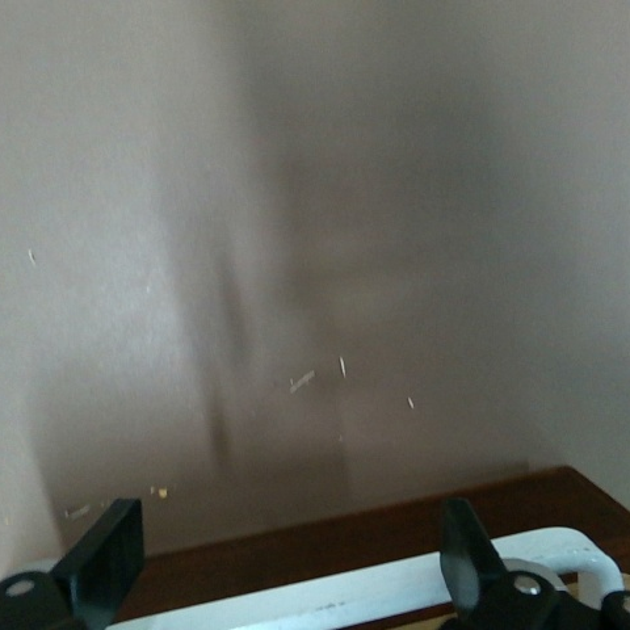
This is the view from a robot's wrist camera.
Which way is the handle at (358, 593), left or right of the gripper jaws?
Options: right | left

right

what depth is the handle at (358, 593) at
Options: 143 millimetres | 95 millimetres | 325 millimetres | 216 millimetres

143 millimetres

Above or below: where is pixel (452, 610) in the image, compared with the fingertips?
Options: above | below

below

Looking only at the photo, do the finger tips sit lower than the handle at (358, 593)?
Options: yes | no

no

